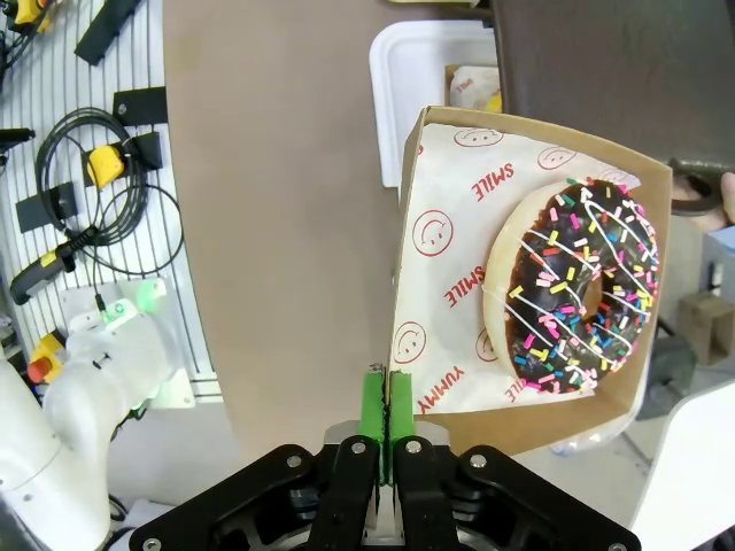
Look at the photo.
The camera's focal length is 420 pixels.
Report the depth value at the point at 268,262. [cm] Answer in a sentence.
The depth of the point at 268,262 is 47.6 cm.
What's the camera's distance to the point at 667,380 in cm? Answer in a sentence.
The range from the camera to the point at 667,380 is 114.8 cm.
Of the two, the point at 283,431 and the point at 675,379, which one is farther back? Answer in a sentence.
Of the point at 283,431 and the point at 675,379, the more remote from the camera is the point at 675,379.
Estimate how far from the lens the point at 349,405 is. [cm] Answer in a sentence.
The camera sees the point at 349,405 at a depth of 52.9 cm.
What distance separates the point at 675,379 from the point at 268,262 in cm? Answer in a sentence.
As the crow flies, the point at 675,379 to the point at 268,262 is 141.3 cm.
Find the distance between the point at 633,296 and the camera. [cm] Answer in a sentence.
The depth of the point at 633,296 is 14.8 cm.
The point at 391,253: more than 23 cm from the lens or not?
Yes.
